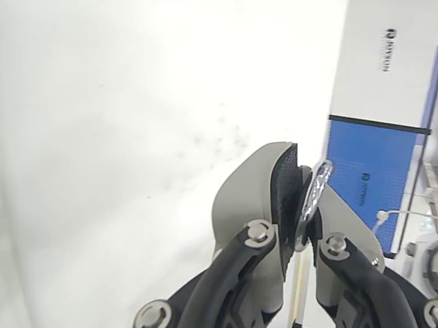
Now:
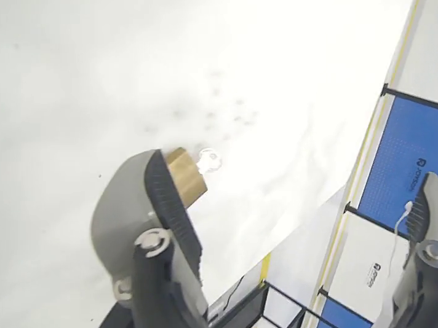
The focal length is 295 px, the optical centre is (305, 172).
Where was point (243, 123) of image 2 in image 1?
[240, 146]
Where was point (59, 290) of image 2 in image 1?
[112, 316]
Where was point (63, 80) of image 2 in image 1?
[127, 114]
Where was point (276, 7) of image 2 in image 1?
[257, 47]
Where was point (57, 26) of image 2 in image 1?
[125, 70]
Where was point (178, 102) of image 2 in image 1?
[198, 129]
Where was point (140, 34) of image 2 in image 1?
[175, 74]
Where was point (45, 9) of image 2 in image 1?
[118, 56]
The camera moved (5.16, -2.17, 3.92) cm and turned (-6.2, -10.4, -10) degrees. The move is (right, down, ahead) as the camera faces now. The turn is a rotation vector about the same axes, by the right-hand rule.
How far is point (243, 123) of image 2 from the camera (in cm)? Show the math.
In image 1: (240, 146)
Lens distortion: small
Without the rotation = (240, 146) rotated by (6.2, 10.4, 10) degrees = (302, 108)
Parallax in x = 302 - 243 = 59 px
Pixels from centre = 302 - 305 = -3 px
Depth = (focal length · move right - pixels from centre · move ahead) / parallax = (295 · 5.16 - (-3) · 3.92) / 59 = (1522.2 - (-11.76)) / 59 = 1533.96 / 59 = 26.0 cm
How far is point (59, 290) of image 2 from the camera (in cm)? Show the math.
In image 1: (112, 316)
Lens distortion: too large to triangulate
Depth ≈ 17.6 cm
